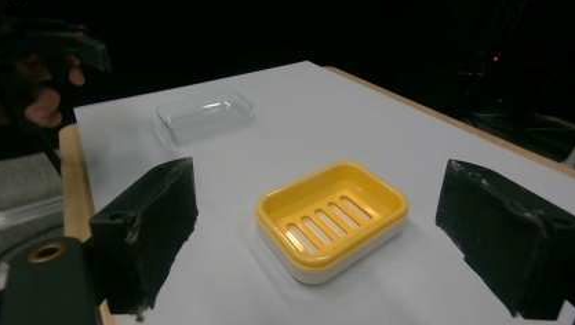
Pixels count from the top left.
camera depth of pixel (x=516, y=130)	165 centimetres
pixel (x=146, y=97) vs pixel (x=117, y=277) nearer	pixel (x=117, y=277)
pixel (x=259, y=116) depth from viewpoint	50 centimetres
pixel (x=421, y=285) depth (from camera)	25 centimetres
